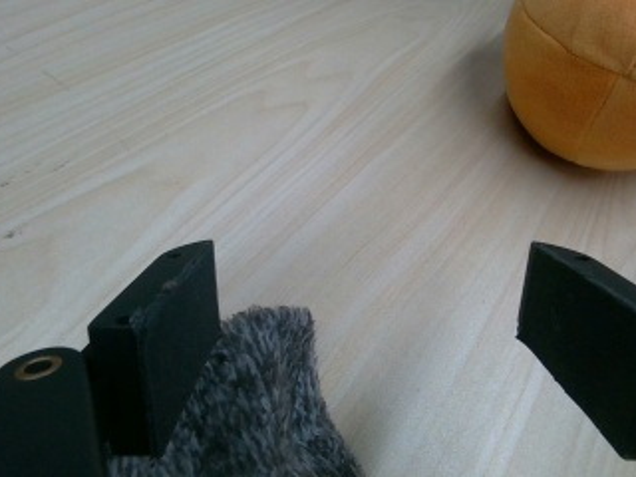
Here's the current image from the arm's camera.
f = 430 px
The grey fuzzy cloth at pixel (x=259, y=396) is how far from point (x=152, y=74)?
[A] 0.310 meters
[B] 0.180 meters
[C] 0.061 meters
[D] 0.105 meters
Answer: B
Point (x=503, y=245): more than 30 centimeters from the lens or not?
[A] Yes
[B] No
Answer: B
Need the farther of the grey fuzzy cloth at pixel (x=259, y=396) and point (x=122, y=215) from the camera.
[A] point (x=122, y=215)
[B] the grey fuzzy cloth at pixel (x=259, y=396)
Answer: A
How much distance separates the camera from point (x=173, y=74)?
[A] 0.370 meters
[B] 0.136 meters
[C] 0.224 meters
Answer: C
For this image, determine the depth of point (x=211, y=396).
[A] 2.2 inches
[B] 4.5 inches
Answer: B
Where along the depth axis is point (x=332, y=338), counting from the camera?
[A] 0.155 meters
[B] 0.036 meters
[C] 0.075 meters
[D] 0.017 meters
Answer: A
